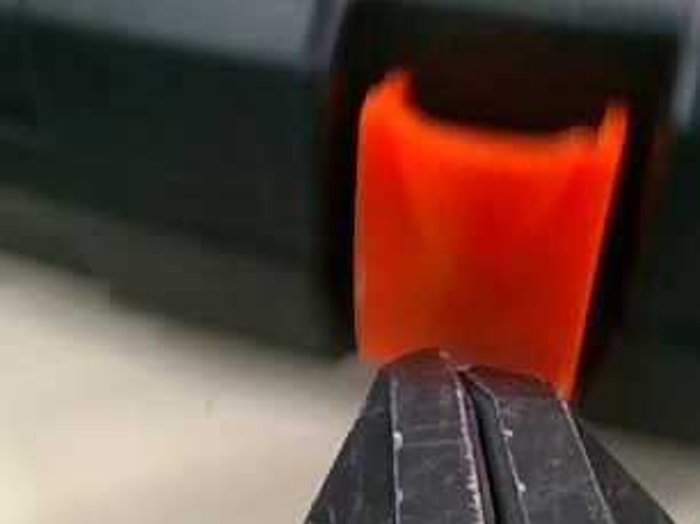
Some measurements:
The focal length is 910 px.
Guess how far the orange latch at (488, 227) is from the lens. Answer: 9.2 cm
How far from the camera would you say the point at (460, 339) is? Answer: 10.2 cm
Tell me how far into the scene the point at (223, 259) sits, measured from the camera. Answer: 11.7 cm
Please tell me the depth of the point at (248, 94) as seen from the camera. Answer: 9.9 cm
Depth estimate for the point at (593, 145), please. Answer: 8.8 cm
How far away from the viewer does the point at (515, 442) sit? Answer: 7.2 cm
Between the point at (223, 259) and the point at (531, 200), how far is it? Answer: 4.4 cm
